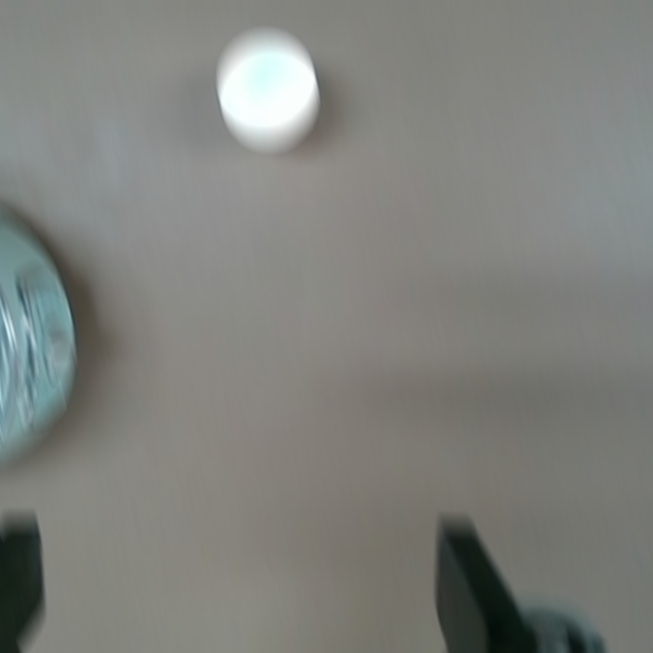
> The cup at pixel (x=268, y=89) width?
about 7.9 cm
